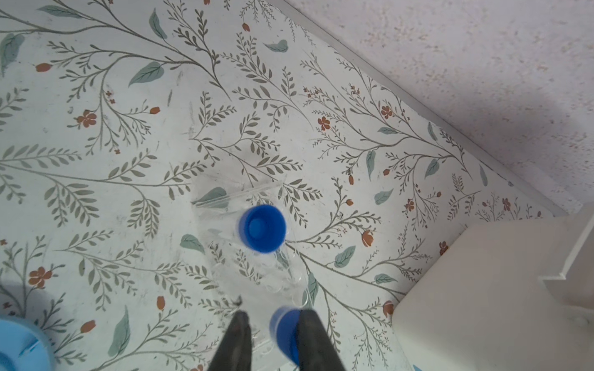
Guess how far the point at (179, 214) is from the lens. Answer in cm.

In this image, the depth of the point at (179, 214) is roughly 23.6 centimetres.

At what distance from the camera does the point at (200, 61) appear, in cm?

The distance from the camera to the point at (200, 61) is 25.5 centimetres.

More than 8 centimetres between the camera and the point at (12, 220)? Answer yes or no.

Yes.

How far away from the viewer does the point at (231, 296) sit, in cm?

The point at (231, 296) has a depth from the camera of 24.9 centimetres.

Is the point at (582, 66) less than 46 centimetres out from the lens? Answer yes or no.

Yes.

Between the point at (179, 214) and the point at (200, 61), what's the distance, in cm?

Measured point to point, the point at (179, 214) and the point at (200, 61) are 13.6 centimetres apart.

